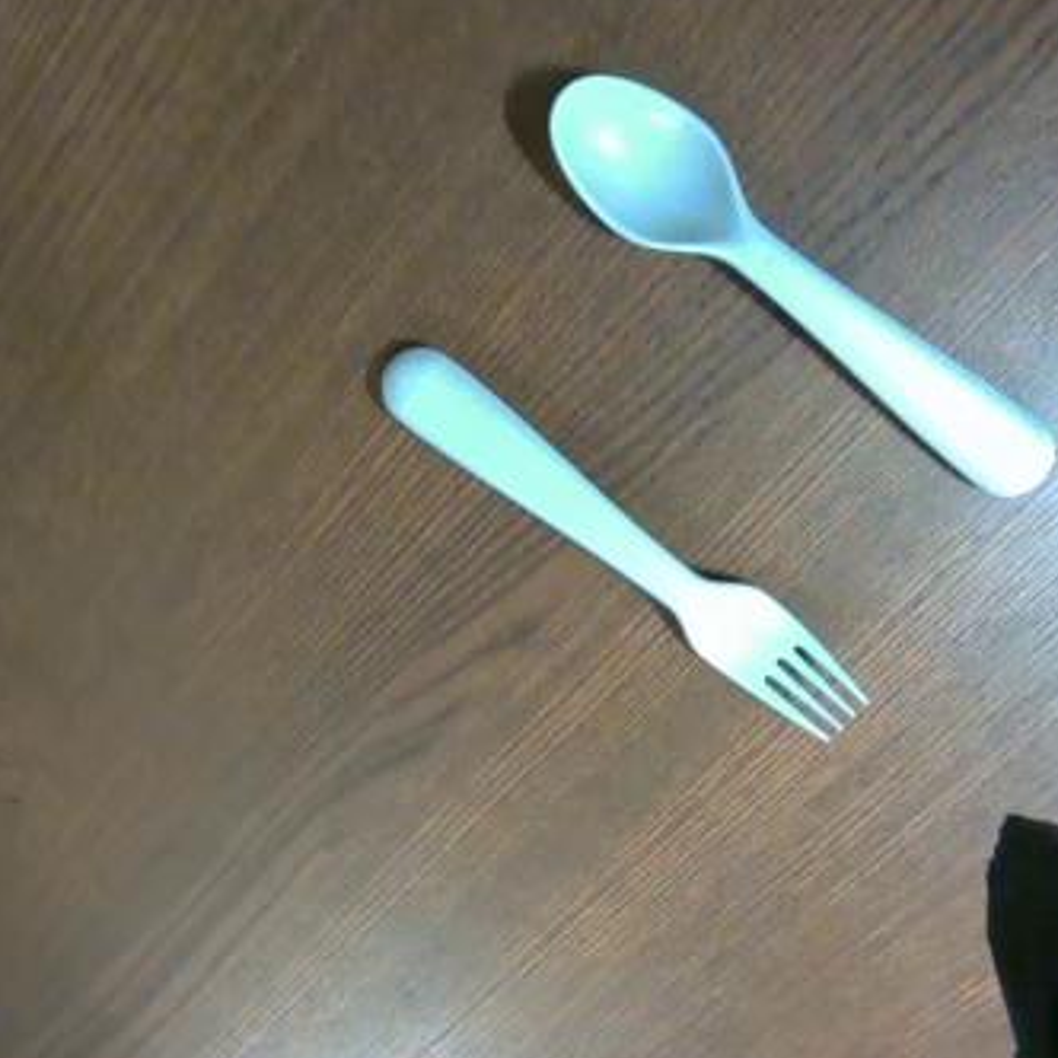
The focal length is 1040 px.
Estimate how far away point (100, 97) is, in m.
0.277
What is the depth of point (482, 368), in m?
0.286
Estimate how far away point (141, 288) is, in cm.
29.0
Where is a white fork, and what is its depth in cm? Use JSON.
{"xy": [740, 626], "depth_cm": 29.2}
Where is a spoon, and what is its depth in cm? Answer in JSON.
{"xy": [642, 154], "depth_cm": 25.9}
